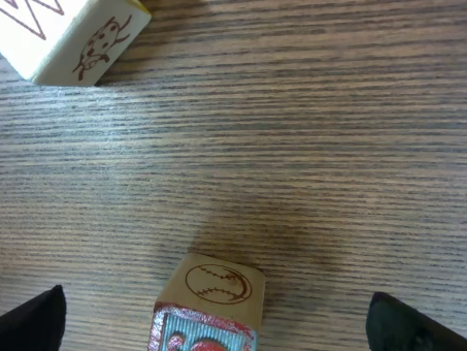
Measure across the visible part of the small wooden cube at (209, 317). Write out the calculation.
Physical size: about 3.0 cm
Opposite edges: (154, 309), (259, 326)
Apparent size = sqrt((259 - 154)^2 + (326 - 309)^2) = 106 px
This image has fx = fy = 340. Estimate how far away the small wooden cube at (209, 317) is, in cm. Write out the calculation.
Depth = focal length * physical size / apparent size = 340 * 3.0 / 106 = 9.6 cm
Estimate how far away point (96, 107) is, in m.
0.115
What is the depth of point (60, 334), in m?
0.093
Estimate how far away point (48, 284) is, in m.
0.138
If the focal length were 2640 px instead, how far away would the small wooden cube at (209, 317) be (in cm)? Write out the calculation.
Depth = focal length * physical size / apparent size = 2640 * 3.0 / 106 = 74.7 cm
